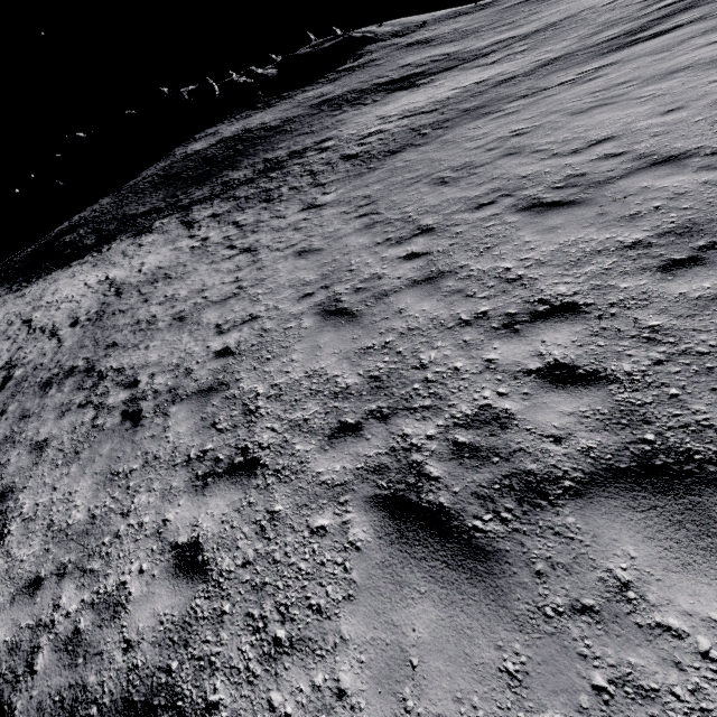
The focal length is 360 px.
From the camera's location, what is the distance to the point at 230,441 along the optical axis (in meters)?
4.76

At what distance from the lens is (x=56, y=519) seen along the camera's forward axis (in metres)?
5.01

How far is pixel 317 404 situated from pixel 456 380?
1.77m

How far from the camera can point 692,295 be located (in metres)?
3.55

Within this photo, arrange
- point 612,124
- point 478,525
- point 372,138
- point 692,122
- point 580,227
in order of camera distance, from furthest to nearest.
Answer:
1. point 372,138
2. point 612,124
3. point 692,122
4. point 580,227
5. point 478,525

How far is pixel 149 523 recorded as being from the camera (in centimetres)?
420

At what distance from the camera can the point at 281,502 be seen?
3.66 m

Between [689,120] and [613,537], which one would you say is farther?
[689,120]

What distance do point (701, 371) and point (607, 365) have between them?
636 millimetres

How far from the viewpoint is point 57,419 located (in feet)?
25.6

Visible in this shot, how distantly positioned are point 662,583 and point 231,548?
11.0 ft

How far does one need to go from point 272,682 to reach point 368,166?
54.0ft

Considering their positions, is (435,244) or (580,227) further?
(435,244)

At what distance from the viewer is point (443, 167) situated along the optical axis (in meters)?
10.8

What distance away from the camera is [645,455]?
104 inches

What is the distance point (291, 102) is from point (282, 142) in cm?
1799

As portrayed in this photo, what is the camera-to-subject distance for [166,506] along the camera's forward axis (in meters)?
4.30

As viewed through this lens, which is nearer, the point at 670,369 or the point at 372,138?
the point at 670,369

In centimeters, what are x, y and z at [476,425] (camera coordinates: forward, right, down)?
(343, 113, 64)

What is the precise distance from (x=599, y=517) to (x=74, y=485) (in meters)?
6.78

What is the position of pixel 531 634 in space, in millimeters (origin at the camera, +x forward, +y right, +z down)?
(2154, 1040, 1659)

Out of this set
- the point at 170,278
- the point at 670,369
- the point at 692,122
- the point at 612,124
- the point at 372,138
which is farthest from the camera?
the point at 372,138

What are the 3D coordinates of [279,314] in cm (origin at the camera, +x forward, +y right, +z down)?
(731, -161, -90)
